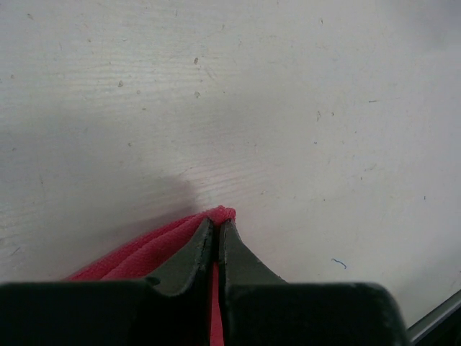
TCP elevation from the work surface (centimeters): 3
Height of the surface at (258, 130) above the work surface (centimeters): 0
